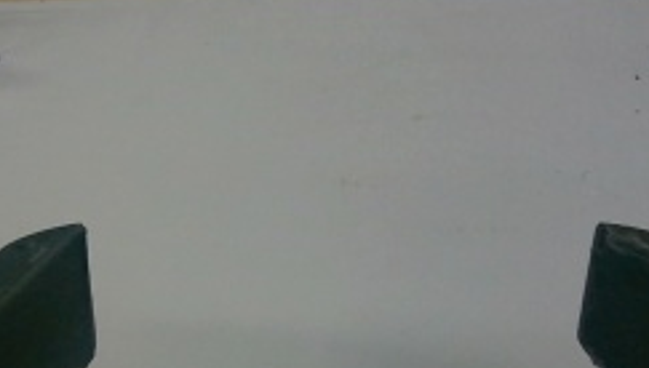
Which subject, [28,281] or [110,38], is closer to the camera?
[28,281]

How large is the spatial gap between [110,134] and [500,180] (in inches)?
7.19

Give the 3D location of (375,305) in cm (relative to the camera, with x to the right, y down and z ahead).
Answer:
(1.7, 4.2, 20.2)

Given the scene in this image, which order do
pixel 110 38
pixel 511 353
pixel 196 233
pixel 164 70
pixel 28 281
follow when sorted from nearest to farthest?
pixel 28 281 → pixel 511 353 → pixel 196 233 → pixel 164 70 → pixel 110 38

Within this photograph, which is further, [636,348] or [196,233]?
[196,233]

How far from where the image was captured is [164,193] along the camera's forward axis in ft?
0.819

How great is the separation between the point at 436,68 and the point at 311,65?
63mm

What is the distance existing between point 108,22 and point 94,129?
4.15 inches

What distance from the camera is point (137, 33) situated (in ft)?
1.139

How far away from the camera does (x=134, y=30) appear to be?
349mm

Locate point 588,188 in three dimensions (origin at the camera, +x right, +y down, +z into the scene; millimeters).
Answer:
(101, 2, 232)

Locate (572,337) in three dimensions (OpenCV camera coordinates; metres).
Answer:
(0.079, 0.049, 0.188)

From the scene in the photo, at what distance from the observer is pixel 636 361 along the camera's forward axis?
8.2 centimetres

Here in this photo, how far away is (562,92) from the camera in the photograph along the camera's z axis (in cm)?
27.2

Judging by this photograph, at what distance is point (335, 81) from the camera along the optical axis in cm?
29.4

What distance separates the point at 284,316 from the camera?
7.94 inches

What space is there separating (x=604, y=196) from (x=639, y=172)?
2.0cm

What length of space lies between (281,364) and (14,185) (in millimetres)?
162

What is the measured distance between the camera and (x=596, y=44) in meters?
0.295

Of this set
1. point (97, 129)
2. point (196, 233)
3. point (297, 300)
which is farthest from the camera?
point (97, 129)

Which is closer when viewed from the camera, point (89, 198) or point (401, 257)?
point (401, 257)

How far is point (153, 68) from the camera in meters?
0.320

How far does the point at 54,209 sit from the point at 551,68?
238mm
